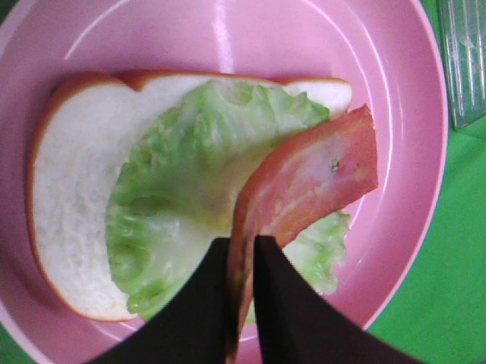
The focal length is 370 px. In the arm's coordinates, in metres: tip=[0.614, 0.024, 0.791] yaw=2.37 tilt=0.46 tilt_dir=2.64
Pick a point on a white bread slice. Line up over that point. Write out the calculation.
White bread slice: pixel (96, 114)
Going straight down, the gripper lands at: (209, 231)
Error right in the image ≈ -0.037 m
Error up in the image ≈ 0.045 m
Image right, in the arm's axes = (cos(yaw), sin(yaw)) = (cos(2.37), sin(2.37)) = (-0.717, 0.697)
Image up, in the arm's axes = (-sin(yaw), cos(yaw)) = (-0.697, -0.717)
Move = error right × image right + error up × image up = -0.037 × (-0.717, 0.697) + 0.045 × (-0.697, -0.717) = (-0.005, -0.058) m
New position = tip + move = (0.614, 0.024) + (-0.005, -0.058) = (0.609, -0.034) m
Length of the move = √((-0.005)² + (-0.058)²) = 0.058 m
Lined up to begin with (within 0.02 m)? 0.058 ≥ 0.02, so no
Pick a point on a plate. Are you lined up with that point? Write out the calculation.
Plate: pixel (375, 45)
Going straight down, the gripper lands at: (209, 231)
Error right in the image ≈ 0.093 m
Error up in the image ≈ 0.074 m
Image right, in the arm's axes = (cos(yaw), sin(yaw)) = (cos(2.37), sin(2.37)) = (-0.717, 0.697)
Image up, in the arm's axes = (-sin(yaw), cos(yaw)) = (-0.697, -0.717)
Move = error right × image right + error up × image up = 0.093 × (-0.717, 0.697) + 0.074 × (-0.697, -0.717) = (-0.118, 0.012) m
New position = tip + move = (0.614, 0.024) + (-0.118, 0.012) = (0.496, 0.036) m
Length of the move = √((-0.118)² + 0.012²) = 0.119 m
Lined up (within 0.02 m)? 0.119 ≥ 0.02, so no
